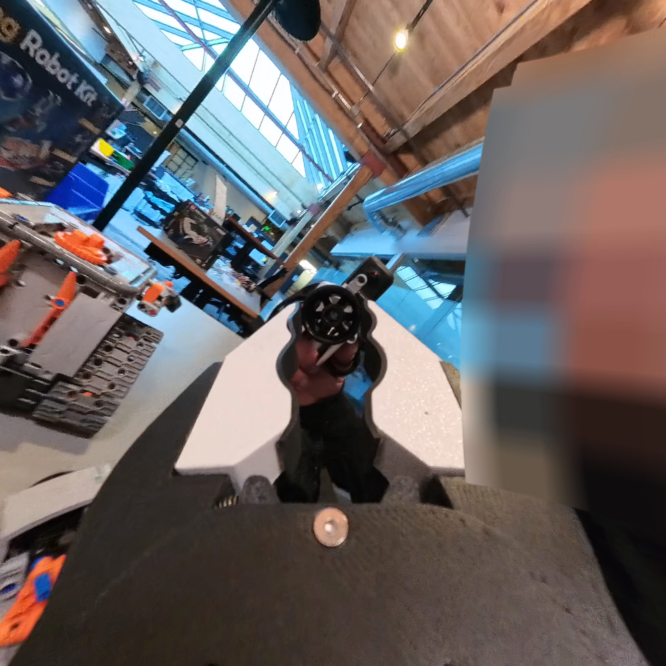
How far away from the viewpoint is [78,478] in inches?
5.60

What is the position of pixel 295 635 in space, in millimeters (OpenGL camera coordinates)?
(-5, -41, -38)

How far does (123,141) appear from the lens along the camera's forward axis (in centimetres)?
393.8

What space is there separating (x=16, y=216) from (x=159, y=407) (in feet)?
0.632

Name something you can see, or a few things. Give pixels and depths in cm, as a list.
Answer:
- glossy black plastic wheel [332,313]: 14.3 cm

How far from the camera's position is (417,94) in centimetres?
316.5

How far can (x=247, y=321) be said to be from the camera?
1.729 metres

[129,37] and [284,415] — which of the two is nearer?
[284,415]

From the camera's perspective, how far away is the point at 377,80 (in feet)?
11.089

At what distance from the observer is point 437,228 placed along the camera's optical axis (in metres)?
4.167

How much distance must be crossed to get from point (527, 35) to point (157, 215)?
4782mm

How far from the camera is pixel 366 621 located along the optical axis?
3.9 cm

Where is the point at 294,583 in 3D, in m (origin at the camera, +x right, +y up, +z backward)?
(-0.006, -0.038, -0.043)

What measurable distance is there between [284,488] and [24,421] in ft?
0.695

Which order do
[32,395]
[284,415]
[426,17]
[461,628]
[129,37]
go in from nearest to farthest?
[461,628] → [284,415] → [32,395] → [426,17] → [129,37]

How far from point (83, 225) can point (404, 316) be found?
4745 millimetres

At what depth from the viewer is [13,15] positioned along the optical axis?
0.682 ft

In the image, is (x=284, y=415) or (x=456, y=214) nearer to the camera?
(x=284, y=415)
